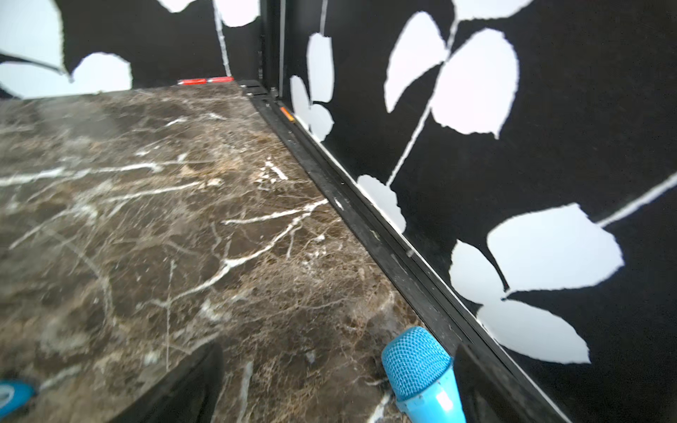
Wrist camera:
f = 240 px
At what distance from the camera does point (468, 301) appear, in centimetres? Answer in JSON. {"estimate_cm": 28.5}
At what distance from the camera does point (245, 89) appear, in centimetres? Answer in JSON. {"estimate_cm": 41.0}
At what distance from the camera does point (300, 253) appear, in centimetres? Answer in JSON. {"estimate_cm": 23.5}
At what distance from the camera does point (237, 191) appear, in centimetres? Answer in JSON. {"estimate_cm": 26.6}
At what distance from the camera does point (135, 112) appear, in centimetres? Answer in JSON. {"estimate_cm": 31.0}
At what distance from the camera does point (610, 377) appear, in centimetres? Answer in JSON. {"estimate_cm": 19.9}
